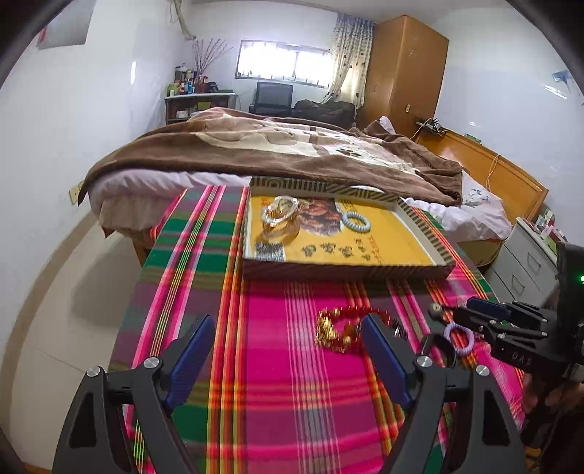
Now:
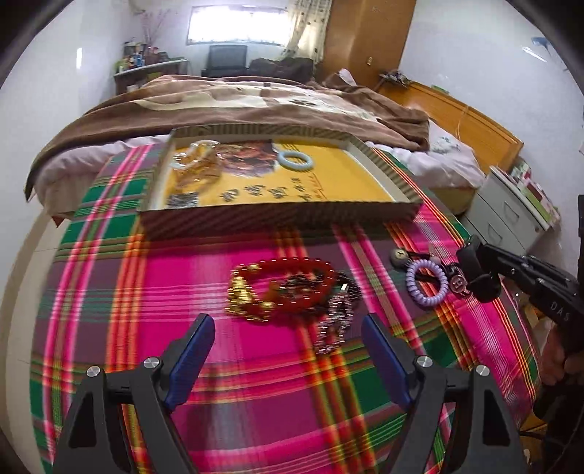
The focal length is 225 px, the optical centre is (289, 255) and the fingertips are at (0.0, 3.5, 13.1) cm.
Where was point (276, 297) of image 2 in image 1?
[352, 334]
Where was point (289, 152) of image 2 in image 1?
[351, 213]
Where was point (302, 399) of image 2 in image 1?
[368, 407]
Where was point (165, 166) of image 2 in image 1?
[247, 214]
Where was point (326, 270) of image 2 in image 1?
[384, 317]
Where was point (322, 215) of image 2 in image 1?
[381, 275]
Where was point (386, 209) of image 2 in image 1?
[428, 271]
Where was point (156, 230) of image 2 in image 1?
[252, 274]
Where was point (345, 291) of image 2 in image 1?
[397, 333]
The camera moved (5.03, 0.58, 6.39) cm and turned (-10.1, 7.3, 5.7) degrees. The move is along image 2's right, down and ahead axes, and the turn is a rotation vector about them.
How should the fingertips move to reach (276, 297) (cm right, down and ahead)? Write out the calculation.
In image 1: (352, 334)
Lens distortion: too large to triangulate
Depth by eye ≈ 15.9 cm
Right of the camera = (x - centre x) × depth / focal length = (276 - 289) × 15.9 / 225 = -0.9 cm
Down from the camera = (y - centre y) × depth / focal length = (297 - 255) × 15.9 / 225 = 3.0 cm
From the fingertips = (right, down, depth) - fingertips = (-0.9, 3.0, 15.9) - (0.0, 3.5, 13.1) = (-0.9, -0.5, 2.8) cm
Between the fingers? no
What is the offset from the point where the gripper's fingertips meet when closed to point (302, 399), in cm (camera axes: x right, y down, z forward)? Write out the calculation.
In image 1: (368, 407)
Lens distortion: too large to triangulate
Depth by eye ≈ 12.2 cm
Right of the camera ≈ 0.8 cm
Down from the camera ≈ 9.2 cm
From the fingertips = (right, down, depth) - fingertips = (0.8, 9.2, 12.2) - (0.0, 3.5, 13.1) = (0.8, 5.7, -0.9) cm
Between the fingers? no
